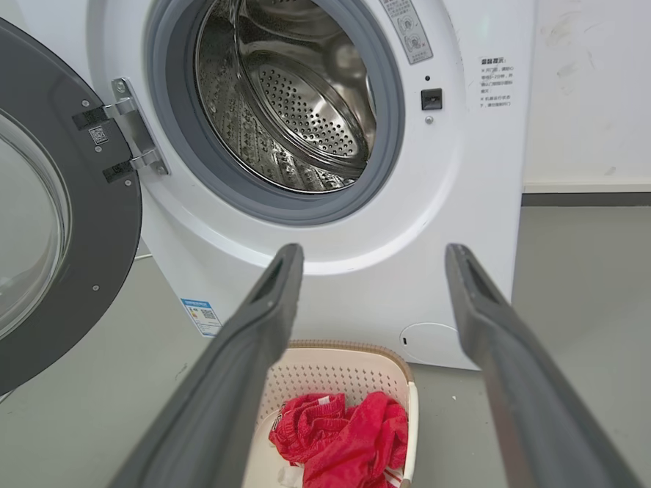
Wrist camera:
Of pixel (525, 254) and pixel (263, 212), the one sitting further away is pixel (525, 254).
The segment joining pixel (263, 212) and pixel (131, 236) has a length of 187 millimetres.
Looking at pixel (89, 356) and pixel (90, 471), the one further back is pixel (89, 356).
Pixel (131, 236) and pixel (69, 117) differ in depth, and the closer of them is pixel (69, 117).
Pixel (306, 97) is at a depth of 806 millimetres.
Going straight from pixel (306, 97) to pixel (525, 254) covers 636 millimetres.
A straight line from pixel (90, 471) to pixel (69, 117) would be 590 millimetres long.
